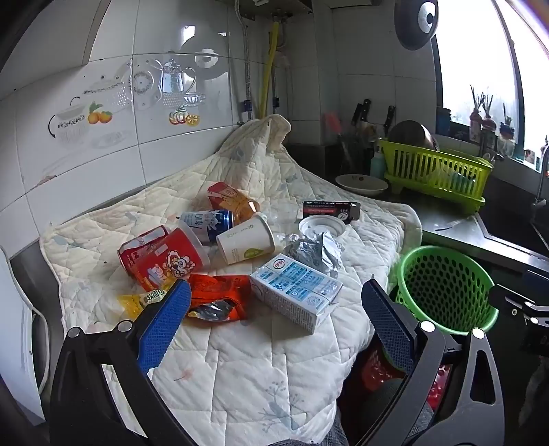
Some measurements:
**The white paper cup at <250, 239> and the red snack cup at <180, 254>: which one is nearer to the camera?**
The red snack cup

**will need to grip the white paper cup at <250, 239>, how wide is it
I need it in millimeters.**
Roughly 61 mm

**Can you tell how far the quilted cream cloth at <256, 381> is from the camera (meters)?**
Roughly 0.176 m

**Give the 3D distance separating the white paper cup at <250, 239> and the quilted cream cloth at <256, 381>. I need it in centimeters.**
Roughly 21.7 cm

